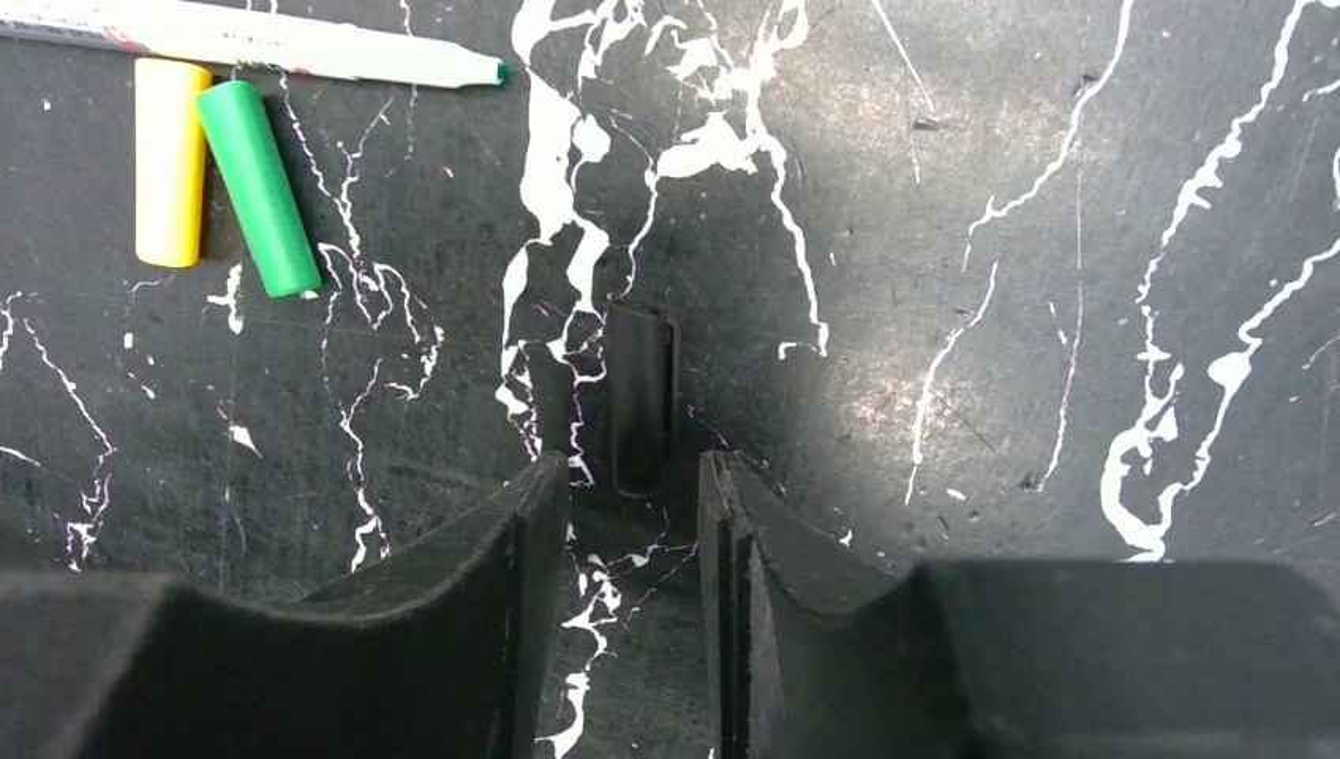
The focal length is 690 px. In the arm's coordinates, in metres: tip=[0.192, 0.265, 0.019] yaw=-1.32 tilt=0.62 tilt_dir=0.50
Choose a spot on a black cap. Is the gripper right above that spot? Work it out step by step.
Black cap: pixel (640, 397)
Going straight down, the gripper lands at: (636, 458)
Error right in the picture ≈ 0.001 m
Error up in the picture ≈ 0.015 m
Picture right, in the arm's axes = (cos(yaw), sin(yaw)) = (cos(-1.32), sin(-1.32)) = (0.248, -0.969)
Picture up, in the arm's axes = (-sin(yaw), cos(yaw)) = (0.969, 0.248)
Move = error right × picture right + error up × picture up = 0.001 × (0.248, -0.969) + 0.015 × (0.969, 0.248) = (0.015, 0.003) m
Goal = tip + move = (0.192, 0.265) + (0.015, 0.003) = (0.207, 0.268) m
Distance to move = √(0.015² + 0.003²) = 0.015 m
Lined up (within 0.02 m)? 0.015 < 0.02, so yes
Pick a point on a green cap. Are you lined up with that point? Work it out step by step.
Green cap: pixel (261, 188)
Going straight down, the gripper lands at: (636, 458)
Error right in the picture ≈ -0.075 m
Error up in the picture ≈ 0.057 m
Picture right, in the arm's axes = (cos(yaw), sin(yaw)) = (cos(-1.32), sin(-1.32)) = (0.248, -0.969)
Picture up, in the arm's axes = (-sin(yaw), cos(yaw)) = (0.969, 0.248)
Move = error right × picture right + error up × picture up = -0.075 × (0.248, -0.969) + 0.057 × (0.969, 0.248) = (0.037, 0.087) m
Goal = tip + move = (0.192, 0.265) + (0.037, 0.087) = (0.229, 0.352) m
Distance to move = √(0.037² + 0.087²) = 0.095 m
Lined up (within 0.02 m)? 0.095 ≥ 0.02, so no
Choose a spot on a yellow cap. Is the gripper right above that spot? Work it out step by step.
Yellow cap: pixel (169, 158)
Going straight down, the gripper lands at: (636, 458)
Error right in the picture ≈ -0.095 m
Error up in the picture ≈ 0.064 m
Picture right, in the arm's axes = (cos(yaw), sin(yaw)) = (cos(-1.32), sin(-1.32)) = (0.248, -0.969)
Picture up, in the arm's axes = (-sin(yaw), cos(yaw)) = (0.969, 0.248)
Move = error right × picture right + error up × picture up = -0.095 × (0.248, -0.969) + 0.064 × (0.969, 0.248) = (0.038, 0.108) m
Goal = tip + move = (0.192, 0.265) + (0.038, 0.108) = (0.230, 0.373) m
Distance to move = √(0.038² + 0.108²) = 0.114 m
Lined up (within 0.02 m)? 0.114 ≥ 0.02, so no
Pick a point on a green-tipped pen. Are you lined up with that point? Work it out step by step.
Green-tipped pen: pixel (302, 48)
Going straight down, the gripper lands at: (636, 458)
Error right in the picture ≈ -0.064 m
Error up in the picture ≈ 0.085 m
Picture right, in the arm's axes = (cos(yaw), sin(yaw)) = (cos(-1.32), sin(-1.32)) = (0.248, -0.969)
Picture up, in the arm's axes = (-sin(yaw), cos(yaw)) = (0.969, 0.248)
Move = error right × picture right + error up × picture up = -0.064 × (0.248, -0.969) + 0.085 × (0.969, 0.248) = (0.066, 0.083) m
Goal = tip + move = (0.192, 0.265) + (0.066, 0.083) = (0.258, 0.348) m
Distance to move = √(0.066² + 0.083²) = 0.106 m
Lined up (within 0.02 m)? 0.106 ≥ 0.02, so no
